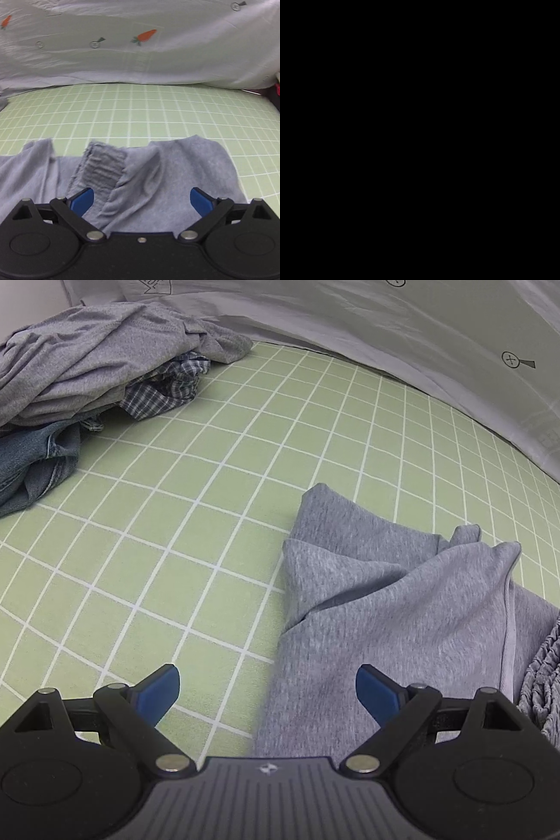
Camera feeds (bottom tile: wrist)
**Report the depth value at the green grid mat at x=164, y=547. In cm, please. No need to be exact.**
21 centimeters.

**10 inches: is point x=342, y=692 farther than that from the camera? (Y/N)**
N.

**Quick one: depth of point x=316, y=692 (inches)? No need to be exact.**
6 inches.

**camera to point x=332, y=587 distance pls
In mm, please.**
171 millimeters.

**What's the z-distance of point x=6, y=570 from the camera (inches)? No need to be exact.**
7 inches.

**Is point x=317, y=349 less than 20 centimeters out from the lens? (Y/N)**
N.

